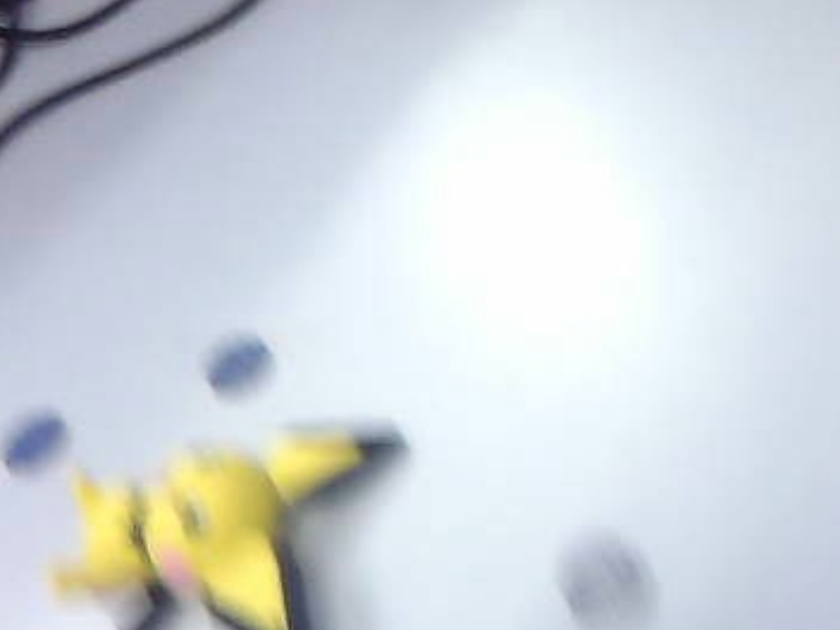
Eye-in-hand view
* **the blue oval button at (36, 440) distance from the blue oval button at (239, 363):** 0.062m.
